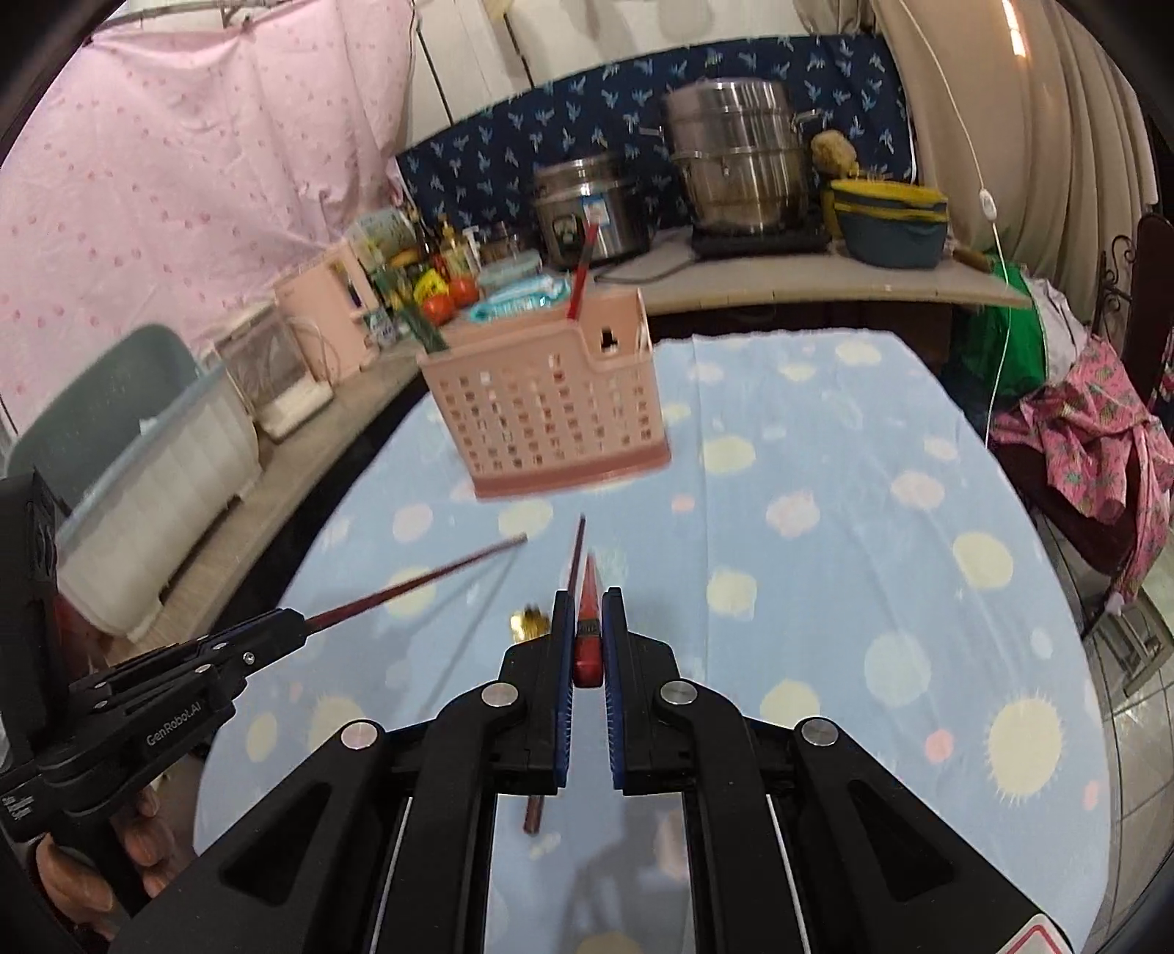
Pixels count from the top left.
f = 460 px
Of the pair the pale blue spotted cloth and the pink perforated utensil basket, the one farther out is the pink perforated utensil basket.
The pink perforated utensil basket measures 17.9 centimeters across.
